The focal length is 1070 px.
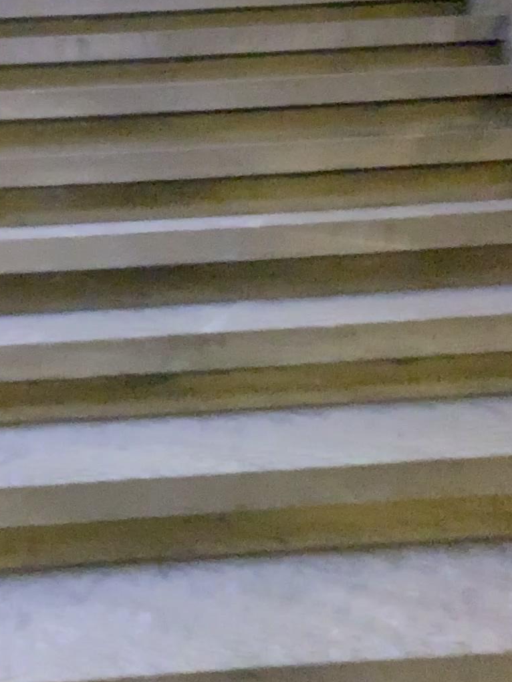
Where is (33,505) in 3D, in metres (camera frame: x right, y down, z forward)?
(-0.33, 0.25, 1.57)

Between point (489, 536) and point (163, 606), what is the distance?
0.54 metres

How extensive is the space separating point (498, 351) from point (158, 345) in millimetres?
609

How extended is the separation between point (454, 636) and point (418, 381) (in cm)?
66

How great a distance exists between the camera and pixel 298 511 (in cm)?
165

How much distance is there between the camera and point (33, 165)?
2.44 metres

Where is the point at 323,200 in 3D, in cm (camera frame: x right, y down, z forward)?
(15, -32, 250)

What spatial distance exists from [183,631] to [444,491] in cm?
49

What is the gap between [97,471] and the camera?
161cm

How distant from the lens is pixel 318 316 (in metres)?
1.91

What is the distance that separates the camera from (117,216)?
2.45 m

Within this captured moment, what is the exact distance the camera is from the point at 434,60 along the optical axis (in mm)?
2923

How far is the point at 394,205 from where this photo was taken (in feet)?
8.09

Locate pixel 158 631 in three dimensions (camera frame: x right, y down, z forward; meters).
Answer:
(-0.13, 0.39, 1.40)

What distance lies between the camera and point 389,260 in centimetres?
233

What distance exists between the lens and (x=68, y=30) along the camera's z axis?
3127mm
